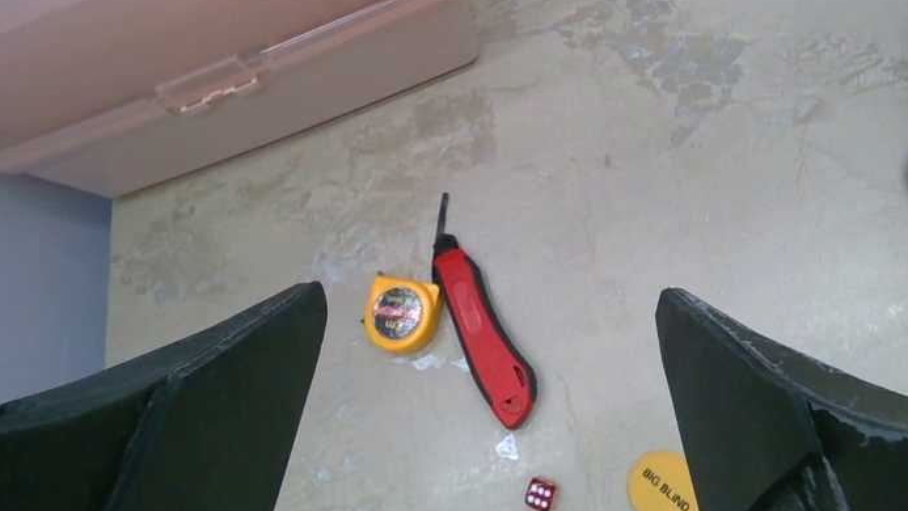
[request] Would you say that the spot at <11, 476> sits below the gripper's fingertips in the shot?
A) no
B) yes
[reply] B
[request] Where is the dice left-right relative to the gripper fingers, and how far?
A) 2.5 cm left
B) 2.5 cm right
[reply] B
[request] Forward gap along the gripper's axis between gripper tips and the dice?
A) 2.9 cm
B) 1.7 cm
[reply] A
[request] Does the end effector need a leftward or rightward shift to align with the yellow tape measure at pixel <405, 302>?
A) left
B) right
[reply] A
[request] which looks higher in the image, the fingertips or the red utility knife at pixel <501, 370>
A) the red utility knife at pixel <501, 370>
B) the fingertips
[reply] B
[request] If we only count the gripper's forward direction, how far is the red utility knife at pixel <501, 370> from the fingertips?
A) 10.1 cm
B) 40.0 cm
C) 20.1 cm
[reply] A
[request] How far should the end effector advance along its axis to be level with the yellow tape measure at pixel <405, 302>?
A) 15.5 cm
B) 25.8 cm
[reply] A
